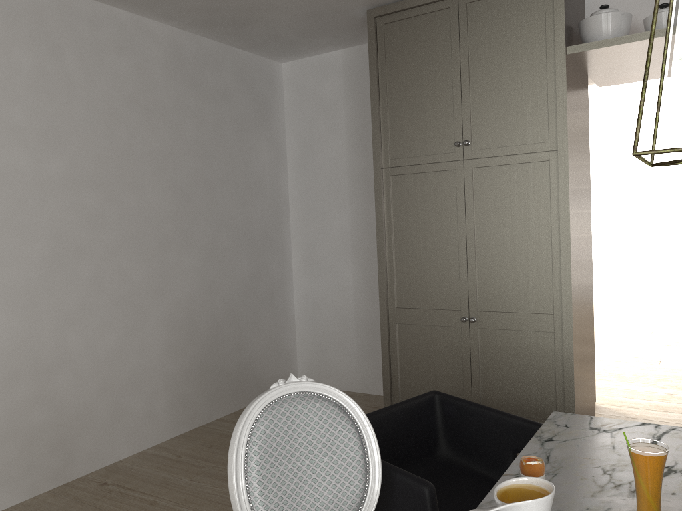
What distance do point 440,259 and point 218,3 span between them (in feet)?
5.91

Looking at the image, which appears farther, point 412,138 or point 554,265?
point 412,138

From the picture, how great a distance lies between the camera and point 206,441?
331 centimetres

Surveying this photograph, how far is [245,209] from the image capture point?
3941 millimetres

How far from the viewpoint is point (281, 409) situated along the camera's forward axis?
1346mm

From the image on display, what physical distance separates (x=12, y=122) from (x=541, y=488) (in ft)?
8.57

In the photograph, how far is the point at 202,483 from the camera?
9.07 ft

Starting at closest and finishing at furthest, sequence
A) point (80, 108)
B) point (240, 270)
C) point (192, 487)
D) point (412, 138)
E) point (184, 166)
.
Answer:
1. point (192, 487)
2. point (80, 108)
3. point (412, 138)
4. point (184, 166)
5. point (240, 270)

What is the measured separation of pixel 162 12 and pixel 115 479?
7.98 feet

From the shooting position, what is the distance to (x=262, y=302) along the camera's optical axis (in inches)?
160

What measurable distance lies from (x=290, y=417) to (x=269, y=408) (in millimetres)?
51

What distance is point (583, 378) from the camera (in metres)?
3.03

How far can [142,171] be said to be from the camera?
3.24m

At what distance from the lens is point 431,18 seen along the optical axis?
3.13m

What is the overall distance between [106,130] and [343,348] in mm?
2120

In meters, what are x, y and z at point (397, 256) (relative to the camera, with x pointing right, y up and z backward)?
(0.32, -0.01, -3.34)

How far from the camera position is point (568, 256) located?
2.82 m

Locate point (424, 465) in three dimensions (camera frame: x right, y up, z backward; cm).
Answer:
(27, -69, -194)

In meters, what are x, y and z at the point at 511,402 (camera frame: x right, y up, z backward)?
(0.88, -0.76, -3.04)

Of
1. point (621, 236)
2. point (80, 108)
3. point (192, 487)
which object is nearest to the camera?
point (192, 487)

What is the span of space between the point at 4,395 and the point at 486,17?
2887mm

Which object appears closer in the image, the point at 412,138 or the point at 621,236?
the point at 412,138

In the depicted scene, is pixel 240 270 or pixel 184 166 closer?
pixel 184 166
